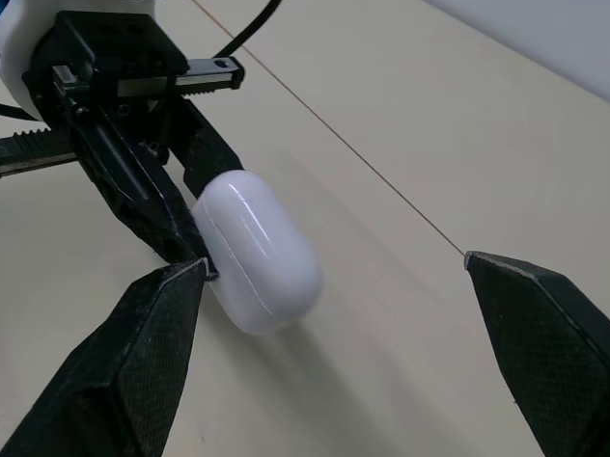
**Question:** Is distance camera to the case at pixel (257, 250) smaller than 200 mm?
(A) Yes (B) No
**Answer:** A

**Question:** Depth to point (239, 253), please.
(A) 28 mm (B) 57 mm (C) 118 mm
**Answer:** C

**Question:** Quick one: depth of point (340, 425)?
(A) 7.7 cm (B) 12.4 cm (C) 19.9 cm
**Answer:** C

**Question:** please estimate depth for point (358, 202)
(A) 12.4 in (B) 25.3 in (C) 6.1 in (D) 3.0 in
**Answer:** A

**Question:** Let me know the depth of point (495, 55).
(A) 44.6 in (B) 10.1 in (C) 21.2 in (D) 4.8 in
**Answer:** C

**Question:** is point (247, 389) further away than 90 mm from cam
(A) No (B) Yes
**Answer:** B

